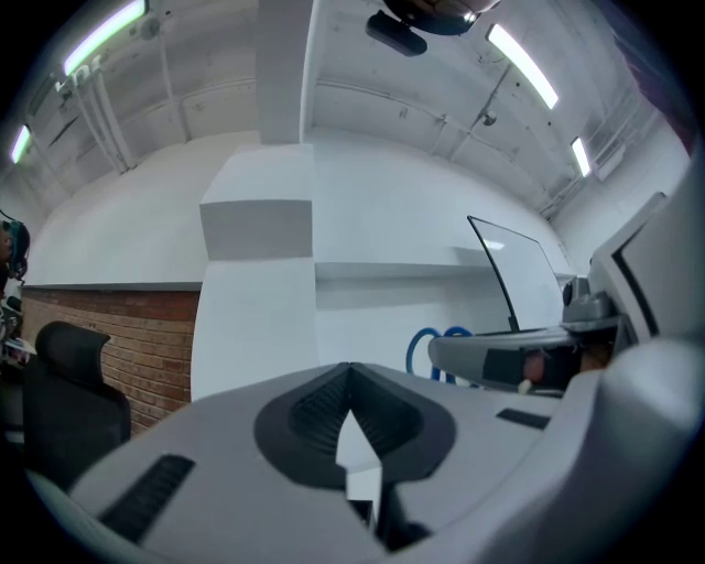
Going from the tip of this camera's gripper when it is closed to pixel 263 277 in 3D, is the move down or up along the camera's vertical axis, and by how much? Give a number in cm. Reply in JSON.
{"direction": "up", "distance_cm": 6.9}

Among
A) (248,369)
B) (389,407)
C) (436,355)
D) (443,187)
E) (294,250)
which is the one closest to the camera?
(389,407)

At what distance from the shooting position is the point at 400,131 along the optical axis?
1.406 metres

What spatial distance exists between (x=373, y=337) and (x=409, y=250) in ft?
1.426

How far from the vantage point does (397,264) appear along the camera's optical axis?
720 millimetres

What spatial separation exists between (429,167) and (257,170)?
1.555 meters

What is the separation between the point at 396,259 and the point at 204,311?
0.759m

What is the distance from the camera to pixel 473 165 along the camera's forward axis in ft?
5.736

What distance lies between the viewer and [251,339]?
435mm

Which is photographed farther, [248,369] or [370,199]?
[370,199]

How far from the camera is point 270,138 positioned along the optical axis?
65.1 centimetres

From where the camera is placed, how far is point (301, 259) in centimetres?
58.4

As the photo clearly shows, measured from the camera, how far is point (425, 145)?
5.094ft

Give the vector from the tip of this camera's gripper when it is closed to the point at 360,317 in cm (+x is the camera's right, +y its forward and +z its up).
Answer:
(2.9, 61.7, -10.8)

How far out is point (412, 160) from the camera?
1.344m

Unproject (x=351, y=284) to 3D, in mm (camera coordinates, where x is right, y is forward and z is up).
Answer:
(-2, 787, -15)

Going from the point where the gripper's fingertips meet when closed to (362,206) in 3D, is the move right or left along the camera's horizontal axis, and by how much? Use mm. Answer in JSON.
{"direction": "right", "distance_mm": 48}

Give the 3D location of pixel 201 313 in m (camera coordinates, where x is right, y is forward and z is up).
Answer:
(-0.496, 0.427, -0.105)

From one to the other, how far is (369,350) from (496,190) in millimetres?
2900

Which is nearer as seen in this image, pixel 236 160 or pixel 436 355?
pixel 436 355

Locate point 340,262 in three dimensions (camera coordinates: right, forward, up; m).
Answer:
(-0.045, 0.647, 0.075)

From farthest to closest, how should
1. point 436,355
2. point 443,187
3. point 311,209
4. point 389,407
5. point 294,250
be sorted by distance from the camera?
point 443,187 > point 294,250 > point 311,209 > point 436,355 > point 389,407

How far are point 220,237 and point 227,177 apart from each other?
253 mm

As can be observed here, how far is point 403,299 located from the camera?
32.15 inches

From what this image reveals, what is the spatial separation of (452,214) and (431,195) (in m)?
0.209

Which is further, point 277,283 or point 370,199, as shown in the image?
point 370,199

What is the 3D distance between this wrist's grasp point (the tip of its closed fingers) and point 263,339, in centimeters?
44.6
